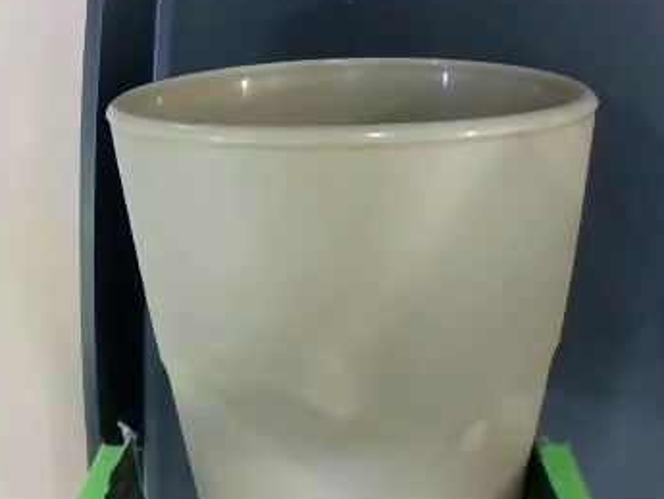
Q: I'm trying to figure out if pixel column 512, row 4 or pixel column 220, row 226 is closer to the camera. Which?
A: pixel column 220, row 226
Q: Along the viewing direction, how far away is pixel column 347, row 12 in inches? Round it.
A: approx. 6 inches
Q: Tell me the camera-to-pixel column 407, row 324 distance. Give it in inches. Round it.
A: approx. 4 inches
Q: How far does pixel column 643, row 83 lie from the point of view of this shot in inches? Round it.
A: approx. 6 inches
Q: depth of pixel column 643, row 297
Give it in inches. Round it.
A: approx. 7 inches
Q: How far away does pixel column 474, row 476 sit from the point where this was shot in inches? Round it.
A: approx. 4 inches
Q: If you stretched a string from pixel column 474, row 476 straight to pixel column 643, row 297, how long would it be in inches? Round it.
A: approx. 4 inches
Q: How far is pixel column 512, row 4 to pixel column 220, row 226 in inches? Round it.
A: approx. 4 inches
